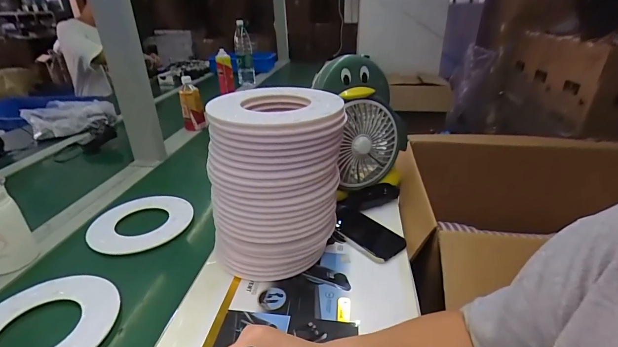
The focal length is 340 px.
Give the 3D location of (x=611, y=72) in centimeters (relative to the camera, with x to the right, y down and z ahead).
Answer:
(136.7, -45.8, 151.3)

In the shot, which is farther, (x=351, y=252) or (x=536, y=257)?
(x=351, y=252)

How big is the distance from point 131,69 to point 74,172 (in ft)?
1.282

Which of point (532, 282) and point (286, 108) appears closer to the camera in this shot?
point (532, 282)

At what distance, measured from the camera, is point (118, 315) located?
482 mm

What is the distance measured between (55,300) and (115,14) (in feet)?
2.298

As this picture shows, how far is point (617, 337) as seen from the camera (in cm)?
22.4

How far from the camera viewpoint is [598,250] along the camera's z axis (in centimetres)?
25.8

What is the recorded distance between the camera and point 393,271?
551 millimetres

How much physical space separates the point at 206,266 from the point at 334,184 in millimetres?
267

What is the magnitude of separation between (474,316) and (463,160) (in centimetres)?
57.5

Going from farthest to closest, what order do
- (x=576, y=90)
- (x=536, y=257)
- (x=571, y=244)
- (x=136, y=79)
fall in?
(x=576, y=90) > (x=136, y=79) > (x=536, y=257) > (x=571, y=244)

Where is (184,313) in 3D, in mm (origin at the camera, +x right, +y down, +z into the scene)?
(-172, 194, 465)

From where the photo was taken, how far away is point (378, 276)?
0.546 meters

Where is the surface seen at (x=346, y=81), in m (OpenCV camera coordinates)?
(0.075, -0.184, 0.665)

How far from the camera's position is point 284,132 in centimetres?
40.5

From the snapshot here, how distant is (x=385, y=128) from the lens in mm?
719

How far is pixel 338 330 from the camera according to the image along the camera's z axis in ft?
1.469

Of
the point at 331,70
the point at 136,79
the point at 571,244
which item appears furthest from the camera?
the point at 136,79

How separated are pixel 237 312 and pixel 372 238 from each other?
15.88 inches

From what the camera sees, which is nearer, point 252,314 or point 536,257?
point 536,257

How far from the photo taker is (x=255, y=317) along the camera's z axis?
47.0cm

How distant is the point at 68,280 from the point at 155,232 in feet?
0.497
